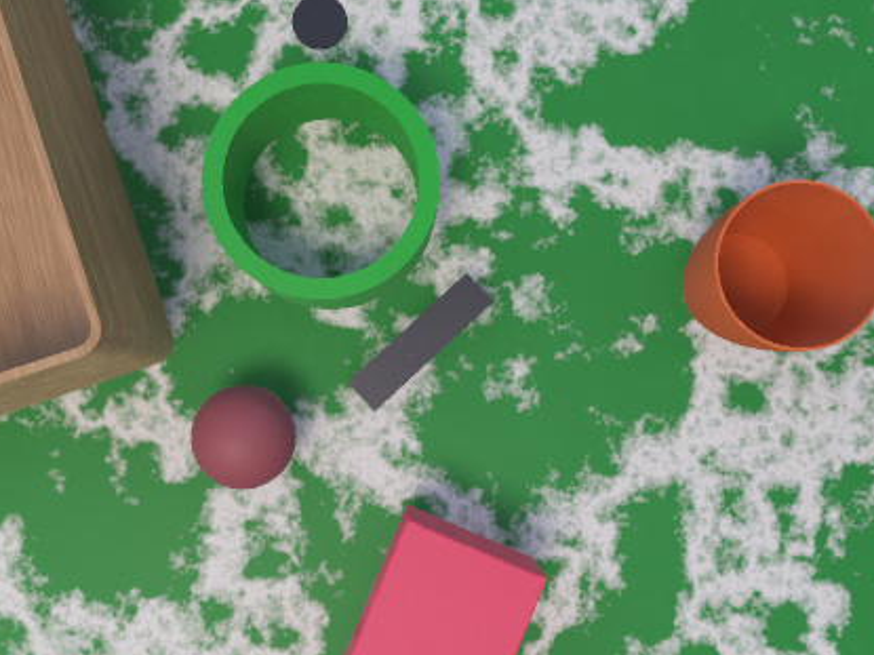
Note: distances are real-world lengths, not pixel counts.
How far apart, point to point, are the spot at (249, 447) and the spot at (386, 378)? 67 mm
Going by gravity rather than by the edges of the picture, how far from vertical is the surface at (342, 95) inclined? 1 deg
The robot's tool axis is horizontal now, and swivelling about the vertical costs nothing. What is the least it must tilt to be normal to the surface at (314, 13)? 90 deg
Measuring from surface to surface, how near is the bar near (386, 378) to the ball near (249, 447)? 27 mm
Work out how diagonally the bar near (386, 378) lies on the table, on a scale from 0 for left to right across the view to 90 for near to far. 43 deg
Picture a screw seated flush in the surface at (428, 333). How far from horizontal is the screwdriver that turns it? 90 deg
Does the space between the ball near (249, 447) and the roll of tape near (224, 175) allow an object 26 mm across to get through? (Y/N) Y
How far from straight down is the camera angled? 4 deg
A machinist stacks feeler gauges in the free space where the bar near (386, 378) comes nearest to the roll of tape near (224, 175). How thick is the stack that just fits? 17 mm
